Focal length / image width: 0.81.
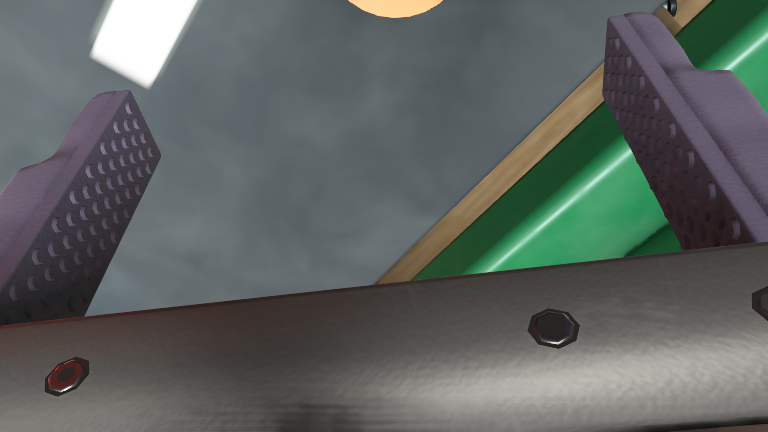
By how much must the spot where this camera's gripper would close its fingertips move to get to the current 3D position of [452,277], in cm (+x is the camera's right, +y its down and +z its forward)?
(1.2, 3.7, -8.2)

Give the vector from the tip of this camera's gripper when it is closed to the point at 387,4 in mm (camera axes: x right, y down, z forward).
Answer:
(6, -48, 79)

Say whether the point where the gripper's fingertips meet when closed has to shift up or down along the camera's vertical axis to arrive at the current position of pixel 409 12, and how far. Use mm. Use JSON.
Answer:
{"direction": "up", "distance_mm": 45}

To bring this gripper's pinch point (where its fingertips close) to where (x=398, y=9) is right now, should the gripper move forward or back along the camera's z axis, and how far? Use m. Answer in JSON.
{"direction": "forward", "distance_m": 0.080}

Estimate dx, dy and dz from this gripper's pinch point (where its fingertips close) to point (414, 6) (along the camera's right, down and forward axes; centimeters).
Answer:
(1.5, -4.7, 7.9)

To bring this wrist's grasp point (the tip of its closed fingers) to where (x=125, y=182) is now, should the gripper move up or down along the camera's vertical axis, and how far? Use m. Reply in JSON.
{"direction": "down", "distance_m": 0.022}

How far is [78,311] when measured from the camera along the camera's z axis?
0.119 m

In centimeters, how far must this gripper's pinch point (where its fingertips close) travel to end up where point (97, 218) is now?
6.6

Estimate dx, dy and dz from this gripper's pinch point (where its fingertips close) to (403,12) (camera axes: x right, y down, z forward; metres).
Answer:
(0.011, -0.045, 0.080)

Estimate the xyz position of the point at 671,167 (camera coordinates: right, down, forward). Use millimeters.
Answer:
(50, -8, 109)

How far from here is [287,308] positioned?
0.223 feet

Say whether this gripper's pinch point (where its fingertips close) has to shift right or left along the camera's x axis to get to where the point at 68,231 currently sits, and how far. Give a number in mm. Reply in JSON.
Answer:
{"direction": "left", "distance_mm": 56}

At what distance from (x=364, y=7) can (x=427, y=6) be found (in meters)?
0.023

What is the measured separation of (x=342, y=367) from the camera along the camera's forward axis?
0.061 meters

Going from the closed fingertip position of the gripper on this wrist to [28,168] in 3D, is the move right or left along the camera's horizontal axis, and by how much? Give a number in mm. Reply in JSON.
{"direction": "left", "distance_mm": 68}

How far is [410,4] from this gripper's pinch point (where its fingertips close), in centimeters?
9.3

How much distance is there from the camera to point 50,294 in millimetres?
110
